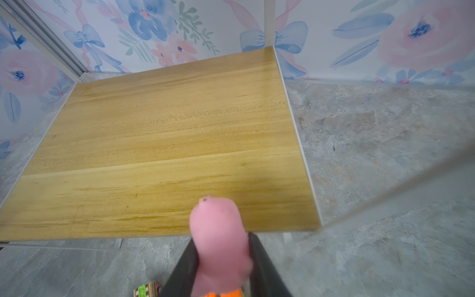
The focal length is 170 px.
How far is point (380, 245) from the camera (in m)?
0.226
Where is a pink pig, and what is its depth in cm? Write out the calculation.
Location: (218, 233)
Endpoints: (195, 246), (248, 245)
Apparent span = √((248 - 195)² + (246 - 245)²) = 53 px
Physical span ≈ 2.6 cm
Distance from the camera = focal length × physical span / apparent span = 170 × 2.6 / 53 = 8.3 cm
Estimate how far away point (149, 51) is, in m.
0.487
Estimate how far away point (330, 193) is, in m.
0.268
